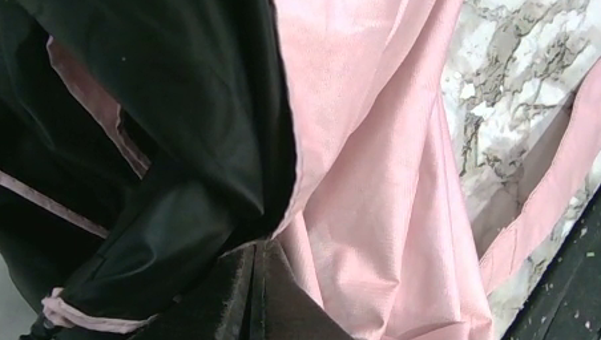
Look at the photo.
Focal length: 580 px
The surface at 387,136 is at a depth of 153 mm.
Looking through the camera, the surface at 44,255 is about 120 mm away.
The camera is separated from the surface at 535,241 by 237 mm.
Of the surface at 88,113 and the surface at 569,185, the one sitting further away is the surface at 569,185.
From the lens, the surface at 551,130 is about 249 mm away.
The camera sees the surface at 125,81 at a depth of 88 mm.
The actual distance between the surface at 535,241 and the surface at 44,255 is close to 191 mm.
